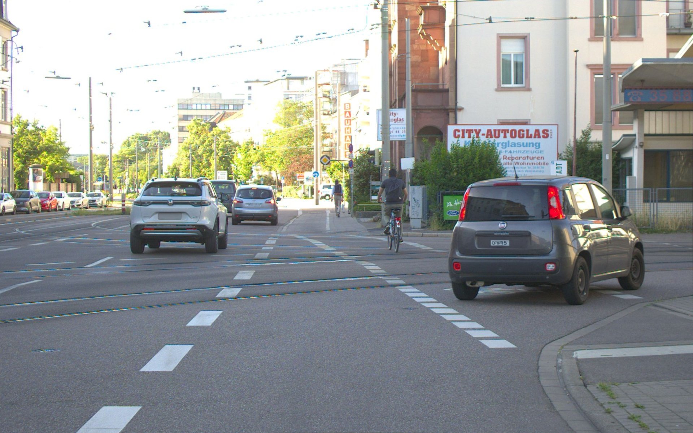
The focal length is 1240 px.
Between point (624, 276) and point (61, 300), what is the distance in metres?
7.16

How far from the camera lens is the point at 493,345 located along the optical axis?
11124mm

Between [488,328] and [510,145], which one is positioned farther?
[510,145]

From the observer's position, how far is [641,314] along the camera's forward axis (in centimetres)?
1380

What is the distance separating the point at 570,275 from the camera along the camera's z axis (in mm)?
13955

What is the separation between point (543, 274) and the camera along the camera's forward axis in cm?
1384

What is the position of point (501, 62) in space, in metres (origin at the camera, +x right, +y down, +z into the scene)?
(7.03, -6.64, 55.39)

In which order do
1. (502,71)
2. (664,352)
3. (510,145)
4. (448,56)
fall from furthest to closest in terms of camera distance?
1. (448,56)
2. (502,71)
3. (510,145)
4. (664,352)

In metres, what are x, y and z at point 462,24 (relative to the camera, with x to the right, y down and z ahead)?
(5.29, -8.33, 55.35)

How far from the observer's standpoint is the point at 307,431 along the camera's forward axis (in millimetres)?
7441

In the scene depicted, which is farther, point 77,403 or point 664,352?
point 664,352

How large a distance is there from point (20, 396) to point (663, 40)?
164 ft

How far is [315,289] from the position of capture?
17175mm

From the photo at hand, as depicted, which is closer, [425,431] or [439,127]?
[425,431]

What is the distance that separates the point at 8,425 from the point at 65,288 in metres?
9.89

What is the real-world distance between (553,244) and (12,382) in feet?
22.4

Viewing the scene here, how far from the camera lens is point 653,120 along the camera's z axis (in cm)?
4696

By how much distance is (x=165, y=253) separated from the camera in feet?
85.8

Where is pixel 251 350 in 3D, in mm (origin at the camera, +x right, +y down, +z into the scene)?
(-815, 1212, 10893)

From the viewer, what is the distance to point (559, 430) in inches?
293

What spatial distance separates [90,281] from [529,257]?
741 centimetres

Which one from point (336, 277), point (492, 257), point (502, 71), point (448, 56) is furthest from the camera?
point (448, 56)

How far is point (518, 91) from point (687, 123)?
9.93 metres
